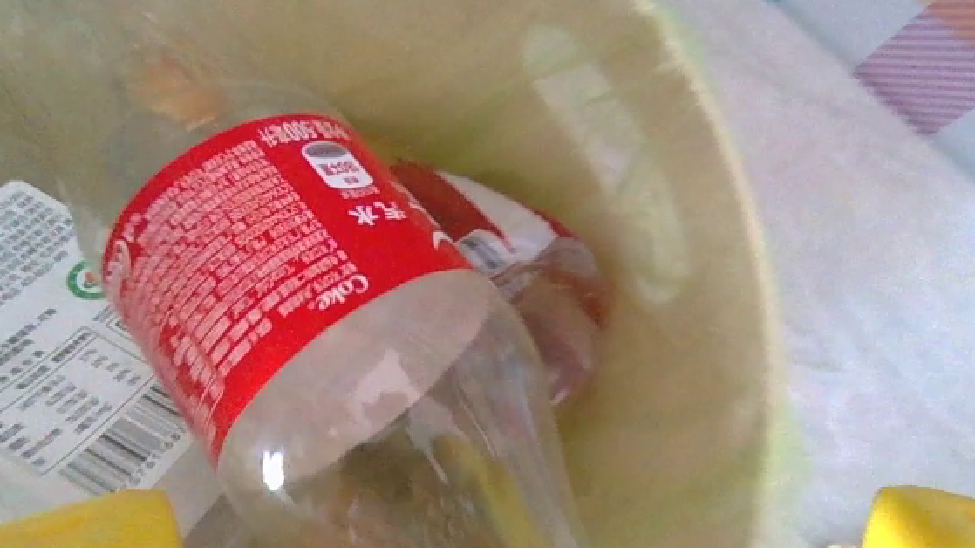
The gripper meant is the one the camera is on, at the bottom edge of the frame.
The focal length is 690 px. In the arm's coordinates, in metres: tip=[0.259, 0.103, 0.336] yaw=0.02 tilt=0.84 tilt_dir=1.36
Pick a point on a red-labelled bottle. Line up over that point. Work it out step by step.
Red-labelled bottle: pixel (281, 299)
Spot straight below the gripper: (479, 524)
Error right in the image ~ -0.035 m
Error up in the image ~ 0.035 m
Image right, in the arm's axes = (cos(yaw), sin(yaw)) = (cos(0.02), sin(0.02)) = (1.000, 0.020)
Image up, in the arm's axes = (-sin(yaw), cos(yaw)) = (-0.020, 1.000)
Move = error right * image right + error up * image up = -0.035 * (1.000, 0.020) + 0.035 * (-0.020, 1.000) = (-0.036, 0.034) m
Goal = tip + move = (0.259, 0.103) + (-0.036, 0.034) = (0.223, 0.137) m
Length of the move = sqrt((-0.036)**2 + 0.034**2) = 0.050 m
Already lined up (within 0.02 m)? 0.050 >= 0.02, so no
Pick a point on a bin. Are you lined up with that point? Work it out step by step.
Bin: pixel (665, 194)
Spot straight below the gripper: (479, 524)
Error right in the image ~ 0.050 m
Error up in the image ~ 0.076 m
Image right, in the arm's axes = (cos(yaw), sin(yaw)) = (cos(0.02), sin(0.02)) = (1.000, 0.020)
Image up, in the arm's axes = (-sin(yaw), cos(yaw)) = (-0.020, 1.000)
Move = error right * image right + error up * image up = 0.050 * (1.000, 0.020) + 0.076 * (-0.020, 1.000) = (0.048, 0.077) m
Goal = tip + move = (0.259, 0.103) + (0.048, 0.077) = (0.307, 0.180) m
Length of the move = sqrt(0.048**2 + 0.077**2) = 0.091 m
Lined up (within 0.02 m)? 0.091 >= 0.02, so no
